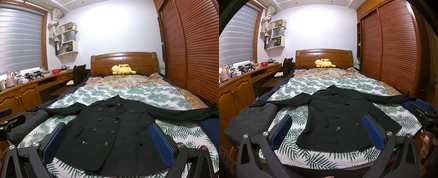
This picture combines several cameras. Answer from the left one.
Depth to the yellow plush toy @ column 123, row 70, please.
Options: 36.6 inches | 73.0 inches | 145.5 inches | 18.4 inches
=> 73.0 inches
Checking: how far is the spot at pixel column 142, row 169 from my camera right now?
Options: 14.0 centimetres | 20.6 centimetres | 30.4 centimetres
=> 20.6 centimetres
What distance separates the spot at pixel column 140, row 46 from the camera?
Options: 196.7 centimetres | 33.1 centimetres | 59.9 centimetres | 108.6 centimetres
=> 196.7 centimetres
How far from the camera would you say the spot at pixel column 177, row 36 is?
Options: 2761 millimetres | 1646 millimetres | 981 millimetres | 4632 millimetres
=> 981 millimetres
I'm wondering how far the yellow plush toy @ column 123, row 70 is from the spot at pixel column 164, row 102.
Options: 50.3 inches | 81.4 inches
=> 50.3 inches
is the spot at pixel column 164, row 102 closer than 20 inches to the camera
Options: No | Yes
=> No
